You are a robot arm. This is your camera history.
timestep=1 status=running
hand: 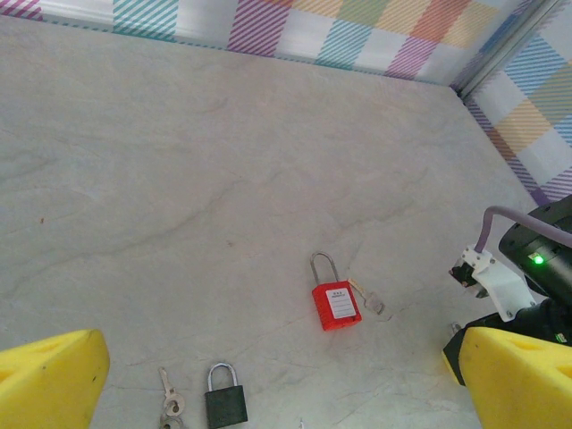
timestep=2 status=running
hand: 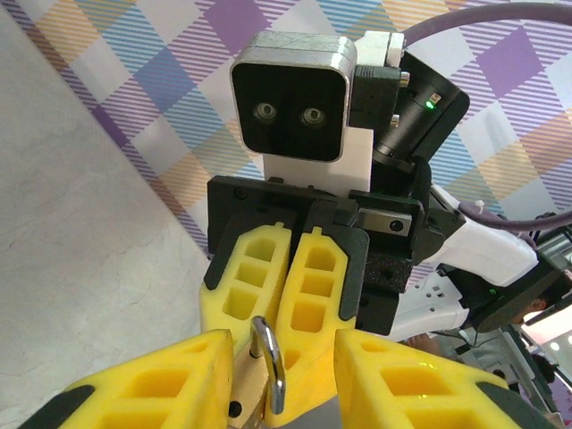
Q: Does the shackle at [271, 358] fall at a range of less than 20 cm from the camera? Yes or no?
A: yes
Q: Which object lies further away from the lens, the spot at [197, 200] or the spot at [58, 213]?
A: It's the spot at [197, 200].
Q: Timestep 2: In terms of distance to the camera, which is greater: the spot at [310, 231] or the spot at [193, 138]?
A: That would be the spot at [193, 138].
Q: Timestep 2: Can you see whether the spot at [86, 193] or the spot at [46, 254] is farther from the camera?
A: the spot at [86, 193]
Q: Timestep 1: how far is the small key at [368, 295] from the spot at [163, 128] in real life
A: I'd say 32.1 cm.
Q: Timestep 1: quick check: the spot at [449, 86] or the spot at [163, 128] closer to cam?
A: Looks like the spot at [163, 128].
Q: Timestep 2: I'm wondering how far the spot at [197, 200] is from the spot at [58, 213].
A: 33.1 cm or so.
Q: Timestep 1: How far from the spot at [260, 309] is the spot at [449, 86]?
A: Just about 77.3 cm.
